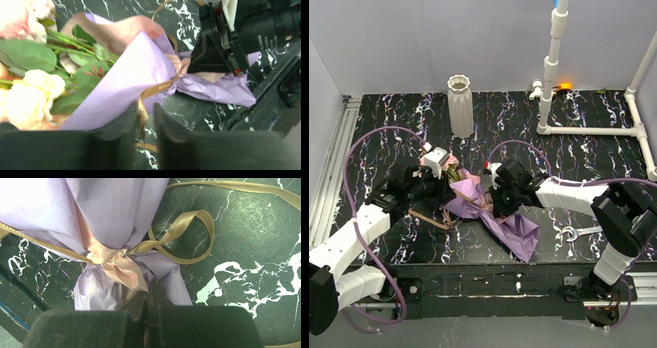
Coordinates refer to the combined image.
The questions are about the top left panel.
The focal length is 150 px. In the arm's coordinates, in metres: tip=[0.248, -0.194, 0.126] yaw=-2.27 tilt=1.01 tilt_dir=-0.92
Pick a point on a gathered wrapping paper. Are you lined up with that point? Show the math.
Gathered wrapping paper: at (135, 78)
Going straight down, the gripper lands at: (123, 103)
Error right in the picture ≈ -0.006 m, ignoring height (the point only appears right of the landing spot because of the viewpoint)
Error up in the picture ≈ 0.029 m
Picture right, in the arm's axes = (cos(yaw), sin(yaw)) = (cos(-2.27), sin(-2.27)) = (-0.644, -0.765)
Picture up, in the arm's axes = (-sin(yaw), cos(yaw)) = (0.765, -0.644)
Move = error right × picture right + error up × picture up = -0.006 × (-0.644, -0.765) + 0.029 × (0.765, -0.644) = (0.026, -0.014) m
New position = tip + move = (0.248, -0.194) + (0.026, -0.014) = (0.274, -0.208) m
Length of the move = √(0.026² + (-0.014)²) = 0.030 m
Lined up (within 0.02 m)? 0.030 ≥ 0.02, so no
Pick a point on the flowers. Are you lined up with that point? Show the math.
Flowers: at (32, 92)
Going straight down, the gripper lands at: (123, 103)
Error right in the picture ≈ -0.102 m
Error up in the picture ≈ 0.012 m
Picture right, in the arm's axes = (cos(yaw), sin(yaw)) = (cos(-2.27), sin(-2.27)) = (-0.644, -0.765)
Picture up, in the arm's axes = (-sin(yaw), cos(yaw)) = (0.765, -0.644)
Move = error right × picture right + error up × picture up = -0.102 × (-0.644, -0.765) + 0.012 × (0.765, -0.644) = (0.075, 0.070) m
New position = tip + move = (0.248, -0.194) + (0.075, 0.070) = (0.323, -0.124) m
Length of the move = √(0.075² + 0.070²) = 0.103 m
Lined up (within 0.02 m)? 0.103 ≥ 0.02, so no
